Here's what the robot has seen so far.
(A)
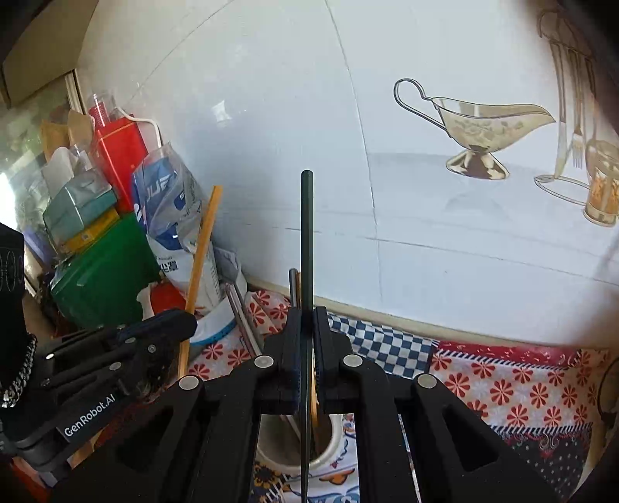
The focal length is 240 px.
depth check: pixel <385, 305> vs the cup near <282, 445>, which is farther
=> Pixel <385, 305>
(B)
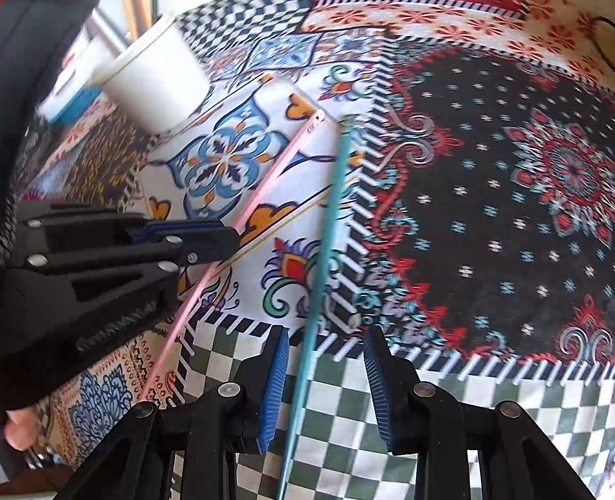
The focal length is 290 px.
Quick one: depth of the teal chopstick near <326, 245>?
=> 15.2 cm
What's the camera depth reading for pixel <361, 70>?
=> 19.5 cm
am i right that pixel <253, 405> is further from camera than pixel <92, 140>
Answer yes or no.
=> No
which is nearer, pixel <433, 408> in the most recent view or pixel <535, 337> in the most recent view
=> Pixel <433, 408> in the most recent view
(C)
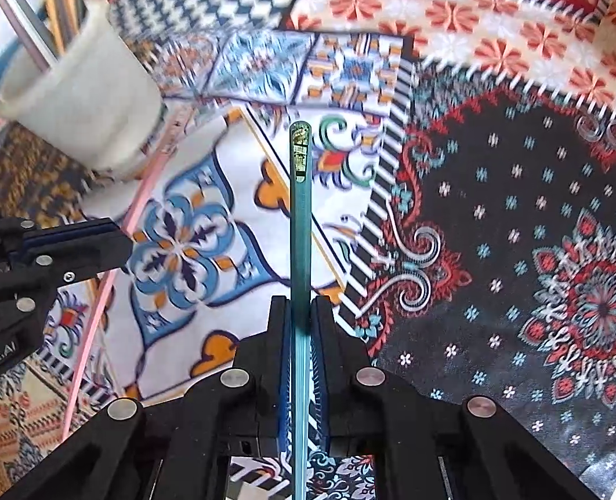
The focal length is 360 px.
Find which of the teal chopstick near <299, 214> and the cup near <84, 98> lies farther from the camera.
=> The cup
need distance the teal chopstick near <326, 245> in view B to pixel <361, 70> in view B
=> 15.0 cm
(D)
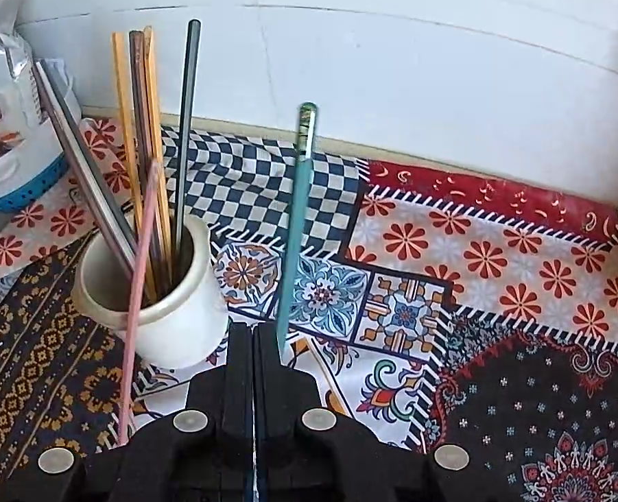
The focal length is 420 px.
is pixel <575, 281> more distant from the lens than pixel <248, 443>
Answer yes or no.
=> Yes
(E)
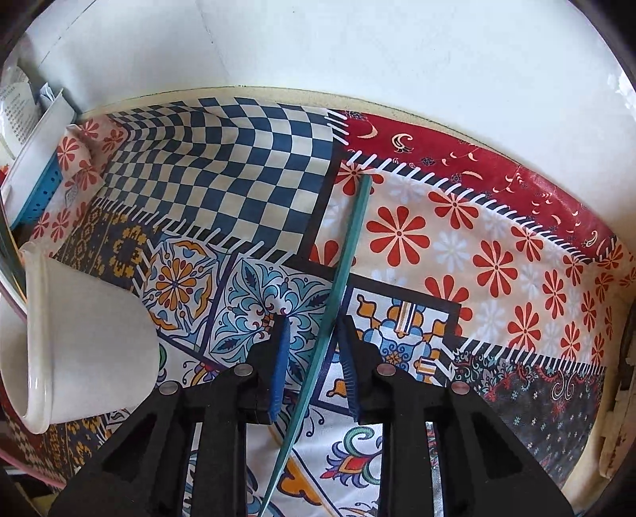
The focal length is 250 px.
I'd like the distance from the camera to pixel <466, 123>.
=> 10.4 cm
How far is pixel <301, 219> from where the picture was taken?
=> 14.5 cm
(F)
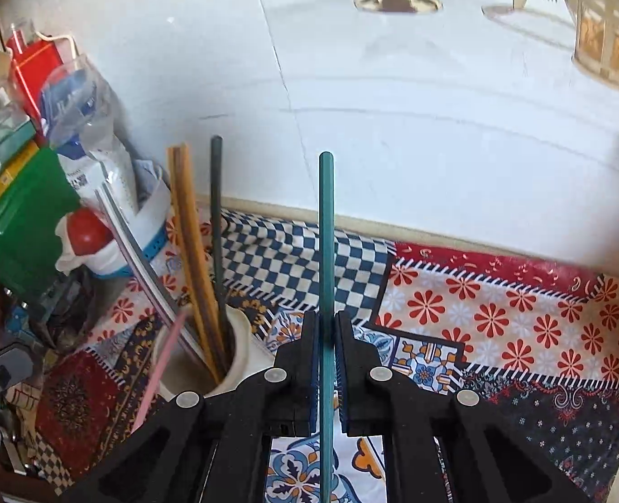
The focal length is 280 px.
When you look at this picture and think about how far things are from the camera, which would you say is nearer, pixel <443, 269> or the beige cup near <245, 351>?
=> The beige cup near <245, 351>
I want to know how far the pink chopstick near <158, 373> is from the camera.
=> 18.1 cm
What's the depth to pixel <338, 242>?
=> 32.6 cm
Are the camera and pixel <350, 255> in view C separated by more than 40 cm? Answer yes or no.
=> No
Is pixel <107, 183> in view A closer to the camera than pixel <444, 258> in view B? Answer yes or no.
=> No
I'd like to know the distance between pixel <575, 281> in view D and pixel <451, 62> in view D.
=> 21.7 cm
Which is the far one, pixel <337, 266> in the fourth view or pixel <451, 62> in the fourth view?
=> Pixel <337, 266> in the fourth view
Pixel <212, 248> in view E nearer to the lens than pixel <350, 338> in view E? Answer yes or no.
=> No
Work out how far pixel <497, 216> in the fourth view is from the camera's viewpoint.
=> 36.1 cm
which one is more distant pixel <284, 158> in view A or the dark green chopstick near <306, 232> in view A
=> Pixel <284, 158> in view A
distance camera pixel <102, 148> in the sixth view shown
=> 24.5 cm
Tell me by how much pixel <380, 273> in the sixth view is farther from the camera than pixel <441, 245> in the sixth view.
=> 5.2 cm
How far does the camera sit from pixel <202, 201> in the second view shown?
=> 18.6 cm
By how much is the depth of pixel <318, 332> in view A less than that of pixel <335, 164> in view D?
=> 28.4 cm
